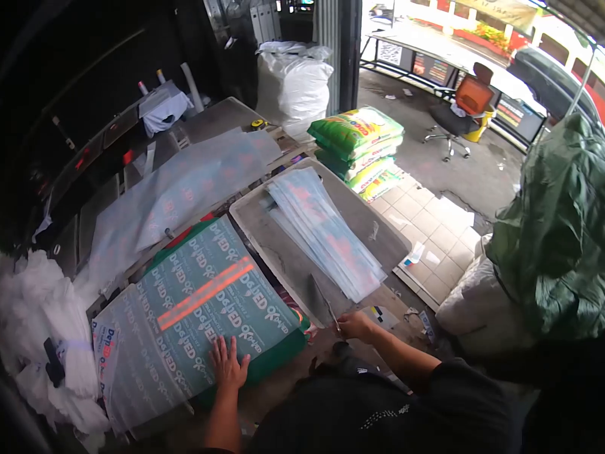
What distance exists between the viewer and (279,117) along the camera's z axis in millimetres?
1767

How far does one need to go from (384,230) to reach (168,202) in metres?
0.873

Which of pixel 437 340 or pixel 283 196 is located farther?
pixel 437 340

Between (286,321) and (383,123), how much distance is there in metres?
1.448

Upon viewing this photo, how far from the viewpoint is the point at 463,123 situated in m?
1.885

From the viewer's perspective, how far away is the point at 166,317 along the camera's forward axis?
660 mm

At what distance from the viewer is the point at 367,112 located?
1.581 m

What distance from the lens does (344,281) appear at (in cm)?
66.9

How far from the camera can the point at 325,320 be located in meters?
0.624

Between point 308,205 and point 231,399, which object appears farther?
point 308,205

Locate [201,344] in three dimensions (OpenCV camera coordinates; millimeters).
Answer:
(-318, 361, 607)

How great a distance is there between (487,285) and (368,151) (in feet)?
3.623

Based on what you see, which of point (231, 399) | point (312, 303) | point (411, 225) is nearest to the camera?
point (231, 399)

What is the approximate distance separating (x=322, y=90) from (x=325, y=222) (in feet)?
4.626

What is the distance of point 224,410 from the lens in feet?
1.351

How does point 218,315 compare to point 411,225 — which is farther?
point 411,225

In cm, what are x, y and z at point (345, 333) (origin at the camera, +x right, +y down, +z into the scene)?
(10.0, 26.0, 51.9)

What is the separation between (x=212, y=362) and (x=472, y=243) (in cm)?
197.1

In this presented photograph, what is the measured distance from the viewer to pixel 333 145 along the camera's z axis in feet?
4.594

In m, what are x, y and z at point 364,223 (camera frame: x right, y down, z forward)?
(0.208, -0.011, 0.766)

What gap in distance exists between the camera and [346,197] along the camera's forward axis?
2.697 ft

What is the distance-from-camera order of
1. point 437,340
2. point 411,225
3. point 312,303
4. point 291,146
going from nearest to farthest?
point 312,303, point 291,146, point 437,340, point 411,225

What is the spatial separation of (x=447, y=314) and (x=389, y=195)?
113.0 centimetres
